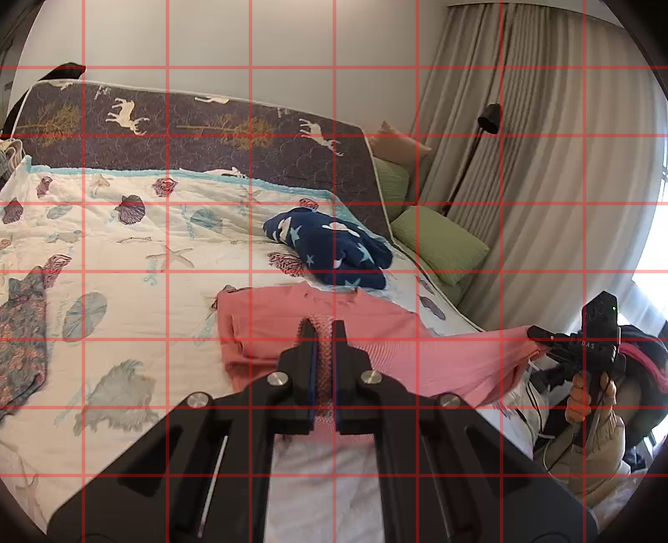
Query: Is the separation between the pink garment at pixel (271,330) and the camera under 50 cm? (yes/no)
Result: yes
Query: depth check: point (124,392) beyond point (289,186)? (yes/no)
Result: no
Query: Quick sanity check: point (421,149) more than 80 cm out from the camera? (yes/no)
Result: yes
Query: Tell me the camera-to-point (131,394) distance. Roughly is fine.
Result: 20 cm
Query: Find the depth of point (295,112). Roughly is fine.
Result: 115 cm
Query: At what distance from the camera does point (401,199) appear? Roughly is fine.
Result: 150 cm
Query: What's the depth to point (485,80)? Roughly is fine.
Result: 102 cm
